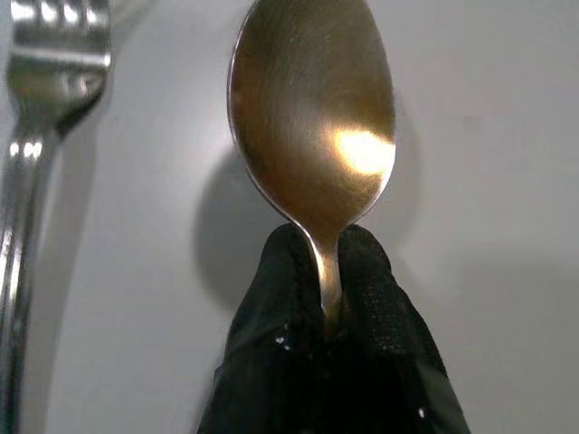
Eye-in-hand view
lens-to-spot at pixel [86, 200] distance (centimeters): 10.3
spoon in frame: 1.
